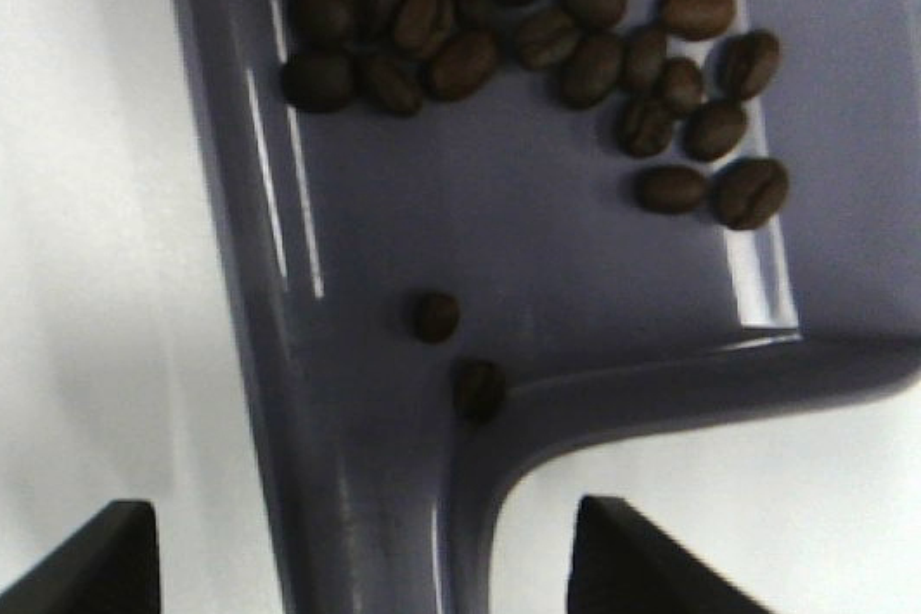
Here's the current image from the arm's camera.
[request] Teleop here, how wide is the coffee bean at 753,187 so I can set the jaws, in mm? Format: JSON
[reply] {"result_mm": 11}
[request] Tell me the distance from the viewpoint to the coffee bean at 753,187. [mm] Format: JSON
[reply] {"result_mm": 131}
